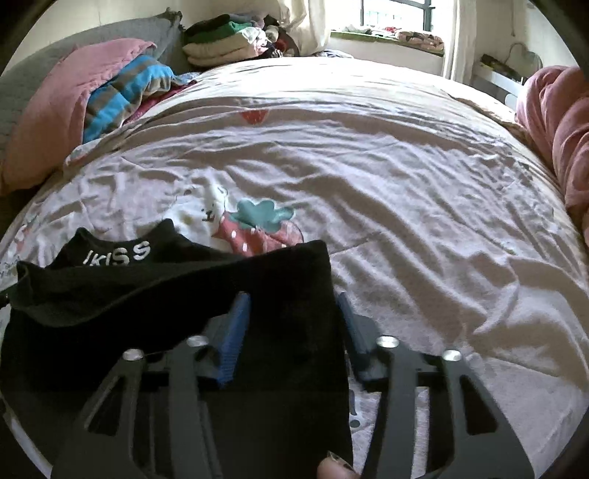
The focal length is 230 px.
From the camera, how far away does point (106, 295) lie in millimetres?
121

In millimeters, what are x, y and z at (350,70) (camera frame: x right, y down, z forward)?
(226, -671, 676)

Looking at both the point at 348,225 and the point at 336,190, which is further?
the point at 336,190

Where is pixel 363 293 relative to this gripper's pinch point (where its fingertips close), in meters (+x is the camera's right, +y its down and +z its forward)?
(0.047, -0.002, 0.016)

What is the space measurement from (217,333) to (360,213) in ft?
0.483

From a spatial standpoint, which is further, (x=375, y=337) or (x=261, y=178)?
(x=261, y=178)

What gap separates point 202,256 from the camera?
0.166 metres

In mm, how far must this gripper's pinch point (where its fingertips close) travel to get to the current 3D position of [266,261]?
30

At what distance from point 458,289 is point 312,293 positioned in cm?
11.1

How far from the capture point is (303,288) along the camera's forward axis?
12.6cm

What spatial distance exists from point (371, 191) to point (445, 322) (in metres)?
0.128

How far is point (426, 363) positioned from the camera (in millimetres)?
62

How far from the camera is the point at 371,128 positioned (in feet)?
0.902

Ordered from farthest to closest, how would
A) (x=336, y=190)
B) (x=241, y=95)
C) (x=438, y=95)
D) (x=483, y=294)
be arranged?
1. (x=438, y=95)
2. (x=241, y=95)
3. (x=336, y=190)
4. (x=483, y=294)

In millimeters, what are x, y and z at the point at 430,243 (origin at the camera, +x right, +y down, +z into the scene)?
(111, 1, 157)

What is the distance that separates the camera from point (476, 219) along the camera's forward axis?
17.0cm

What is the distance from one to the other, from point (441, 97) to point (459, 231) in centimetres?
65.9

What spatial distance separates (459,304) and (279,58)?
1398mm

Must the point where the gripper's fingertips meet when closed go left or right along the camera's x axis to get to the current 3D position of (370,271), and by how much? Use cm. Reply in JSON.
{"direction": "right", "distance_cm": 5.4}

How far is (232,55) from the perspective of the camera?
1057mm

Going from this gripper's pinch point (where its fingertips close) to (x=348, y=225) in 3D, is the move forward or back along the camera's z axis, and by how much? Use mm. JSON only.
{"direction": "forward", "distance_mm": 50}

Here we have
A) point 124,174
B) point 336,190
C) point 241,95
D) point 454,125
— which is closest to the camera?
point 336,190

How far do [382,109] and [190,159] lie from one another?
33.6 centimetres

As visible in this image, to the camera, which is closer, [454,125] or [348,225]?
[348,225]

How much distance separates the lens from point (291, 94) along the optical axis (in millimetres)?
426

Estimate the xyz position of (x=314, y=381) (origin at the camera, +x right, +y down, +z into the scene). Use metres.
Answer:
(0.011, 0.070, 0.099)

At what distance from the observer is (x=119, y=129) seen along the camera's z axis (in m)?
0.340
